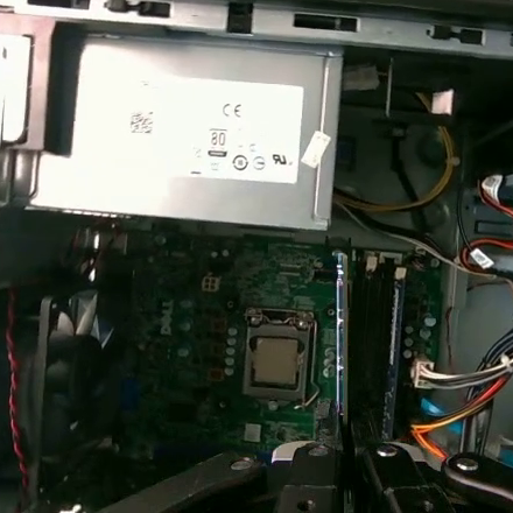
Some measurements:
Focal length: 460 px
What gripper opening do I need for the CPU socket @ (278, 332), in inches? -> Probably around 1.8 inches.
